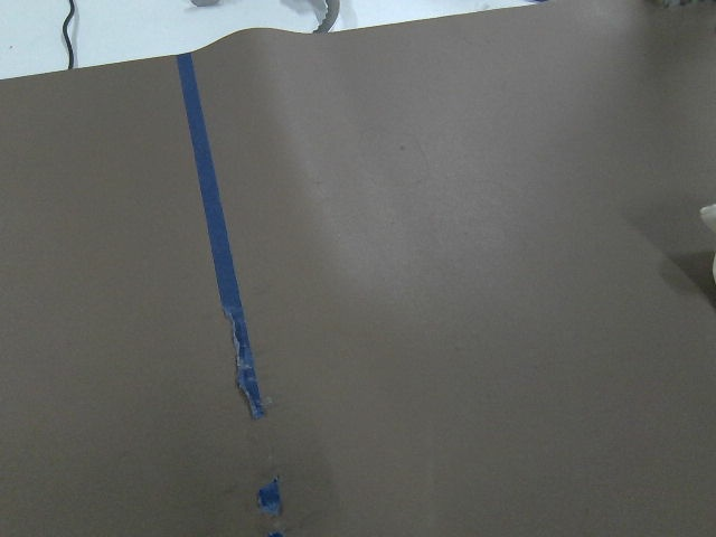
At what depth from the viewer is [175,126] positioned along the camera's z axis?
326 millimetres

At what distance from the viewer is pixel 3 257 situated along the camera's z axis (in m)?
0.276

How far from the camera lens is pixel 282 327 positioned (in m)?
0.265

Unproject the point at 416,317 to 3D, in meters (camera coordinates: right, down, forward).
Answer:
(0.030, 0.024, 0.272)

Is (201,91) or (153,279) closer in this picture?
(153,279)

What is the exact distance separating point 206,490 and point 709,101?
0.406m

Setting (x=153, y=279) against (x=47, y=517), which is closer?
(x=47, y=517)

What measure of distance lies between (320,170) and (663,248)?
0.206 metres

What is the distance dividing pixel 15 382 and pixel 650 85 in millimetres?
432

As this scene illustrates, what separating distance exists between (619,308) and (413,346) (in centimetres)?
11.5

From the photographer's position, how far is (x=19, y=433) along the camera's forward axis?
23.4 cm

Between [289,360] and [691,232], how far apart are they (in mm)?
247

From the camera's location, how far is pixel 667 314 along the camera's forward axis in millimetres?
280

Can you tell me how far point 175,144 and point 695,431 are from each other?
0.323 meters

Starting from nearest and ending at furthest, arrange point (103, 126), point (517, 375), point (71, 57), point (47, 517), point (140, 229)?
point (47, 517), point (517, 375), point (140, 229), point (103, 126), point (71, 57)

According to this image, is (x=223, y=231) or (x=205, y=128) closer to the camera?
(x=223, y=231)

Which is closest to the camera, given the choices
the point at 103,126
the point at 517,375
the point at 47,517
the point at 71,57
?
the point at 47,517

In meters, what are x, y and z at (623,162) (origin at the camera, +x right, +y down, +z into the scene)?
(0.169, -0.070, 0.332)

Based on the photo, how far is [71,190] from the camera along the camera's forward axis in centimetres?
29.9

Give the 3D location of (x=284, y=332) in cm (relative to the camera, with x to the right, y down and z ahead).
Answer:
(-3.8, 3.1, 26.4)

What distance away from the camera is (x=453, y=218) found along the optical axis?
304mm

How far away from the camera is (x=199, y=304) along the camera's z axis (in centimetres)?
26.9

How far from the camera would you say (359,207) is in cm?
30.4
